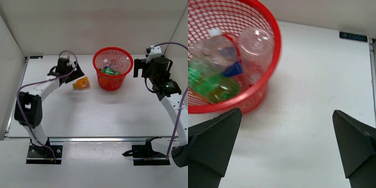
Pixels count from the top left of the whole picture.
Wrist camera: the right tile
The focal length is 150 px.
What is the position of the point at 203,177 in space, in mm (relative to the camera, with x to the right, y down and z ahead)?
(-46, 49, 92)

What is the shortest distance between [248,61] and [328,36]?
387mm

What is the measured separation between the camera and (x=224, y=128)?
118 millimetres

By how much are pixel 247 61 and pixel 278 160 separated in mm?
272

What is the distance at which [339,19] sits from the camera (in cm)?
54.8

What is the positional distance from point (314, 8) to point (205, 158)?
21.99 inches

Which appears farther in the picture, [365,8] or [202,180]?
[365,8]

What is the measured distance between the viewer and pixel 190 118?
446 mm

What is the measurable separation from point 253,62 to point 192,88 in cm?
12.7

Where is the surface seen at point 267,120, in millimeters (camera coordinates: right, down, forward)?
(-43, 78, 448)

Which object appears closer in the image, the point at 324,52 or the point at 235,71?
the point at 235,71

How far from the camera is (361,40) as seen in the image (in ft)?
1.865

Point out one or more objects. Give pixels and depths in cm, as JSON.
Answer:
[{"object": "green bottle", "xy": [205, 80], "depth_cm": 28.4}]

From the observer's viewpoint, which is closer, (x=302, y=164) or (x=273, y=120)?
(x=302, y=164)

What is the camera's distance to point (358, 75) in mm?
511

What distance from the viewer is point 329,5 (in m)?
0.504

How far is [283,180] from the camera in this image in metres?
0.394

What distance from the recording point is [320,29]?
0.573m
